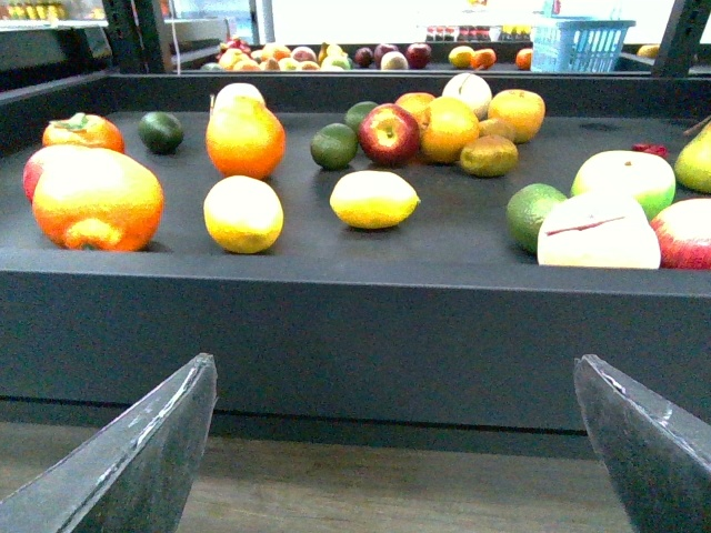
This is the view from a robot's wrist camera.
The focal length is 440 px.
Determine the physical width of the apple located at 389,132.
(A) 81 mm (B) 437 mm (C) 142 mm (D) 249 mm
(A) 81 mm
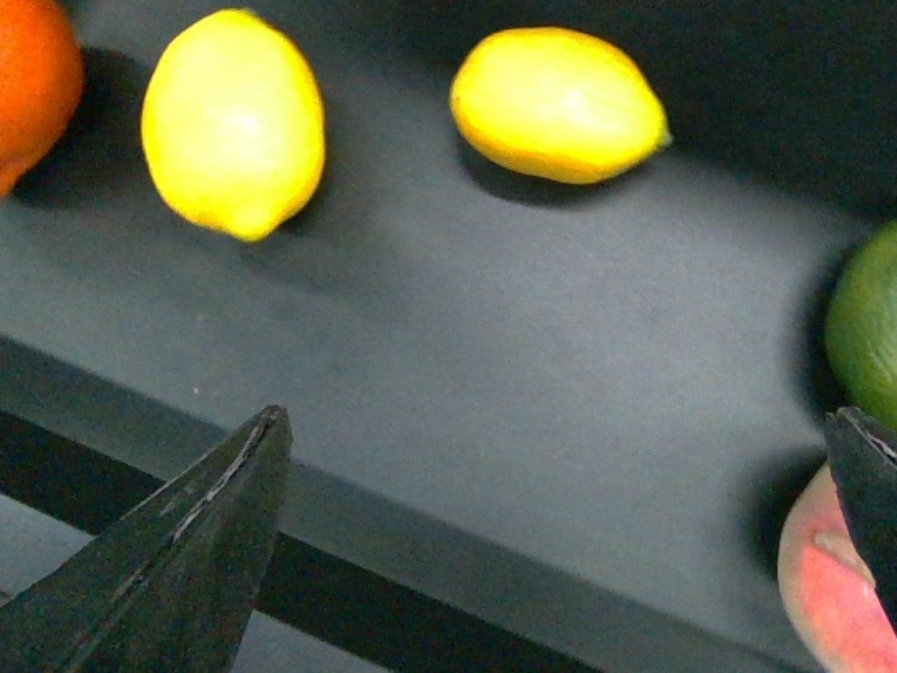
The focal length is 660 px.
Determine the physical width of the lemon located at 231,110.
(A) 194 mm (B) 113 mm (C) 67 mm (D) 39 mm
(C) 67 mm
